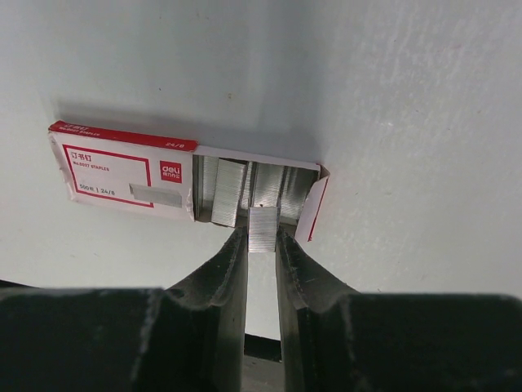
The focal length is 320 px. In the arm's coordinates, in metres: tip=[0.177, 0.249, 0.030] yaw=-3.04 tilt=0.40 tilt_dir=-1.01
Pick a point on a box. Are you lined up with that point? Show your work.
Box: pixel (131, 171)
Going straight down, the gripper lands at: (268, 216)
Offset right in the picture: about -0.062 m
Offset up in the picture: about 0.026 m
Picture right, in the arm's axes = (cos(yaw), sin(yaw)) = (cos(-3.04), sin(-3.04)) = (-0.995, -0.101)
Picture up, in the arm's axes = (-sin(yaw), cos(yaw)) = (0.101, -0.995)
Move = offset right * picture right + offset up * picture up = -0.062 * (-0.995, -0.101) + 0.026 * (0.101, -0.995) = (0.064, -0.020) m
Target = tip + move = (0.177, 0.249) + (0.064, -0.020) = (0.241, 0.229) m
Length of the move = sqrt(0.064^2 + (-0.020)^2) = 0.067 m
Lined up (within 0.02 m)? 0.067 >= 0.02, so no
